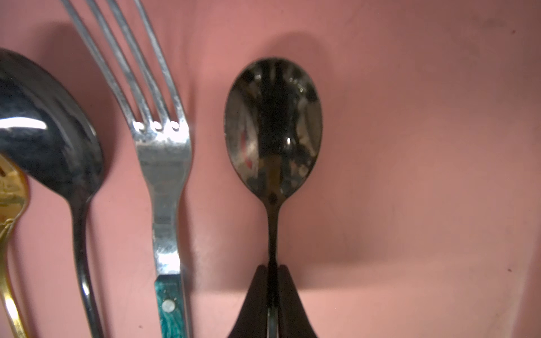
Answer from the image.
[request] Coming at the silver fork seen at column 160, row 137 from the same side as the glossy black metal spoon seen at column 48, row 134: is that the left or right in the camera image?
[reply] left
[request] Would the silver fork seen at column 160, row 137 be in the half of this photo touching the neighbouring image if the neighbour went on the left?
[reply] yes
